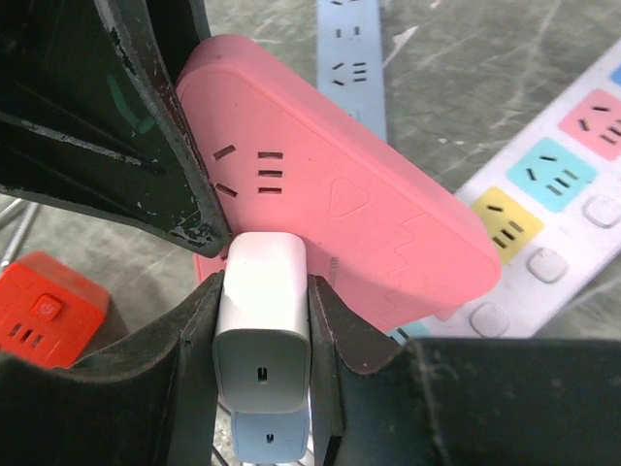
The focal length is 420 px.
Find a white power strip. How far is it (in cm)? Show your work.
Location: (587, 175)
Edges: (507, 144), (614, 257)
Size in the image = √((614 - 507)² + (257 - 144)²) = 156 px
Real size ≈ 7.9 cm
Depth = focal length · real size / size in the image = 420 · 7.9 / 156 = 21.3 cm
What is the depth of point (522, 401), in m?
0.03
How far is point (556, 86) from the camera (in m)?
0.28
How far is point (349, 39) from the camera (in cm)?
29.0
